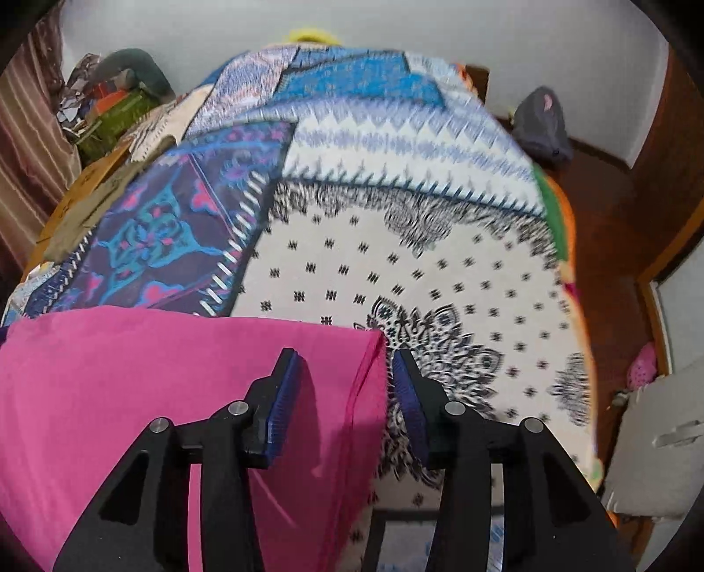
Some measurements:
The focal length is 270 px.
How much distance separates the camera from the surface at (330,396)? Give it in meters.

0.108 meters

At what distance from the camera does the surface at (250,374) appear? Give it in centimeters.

11.0 centimeters

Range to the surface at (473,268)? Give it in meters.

0.165 meters

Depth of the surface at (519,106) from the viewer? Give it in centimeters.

93.2 centimeters

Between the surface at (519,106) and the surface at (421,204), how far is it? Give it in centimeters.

144.9 centimeters

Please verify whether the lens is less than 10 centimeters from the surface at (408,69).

No

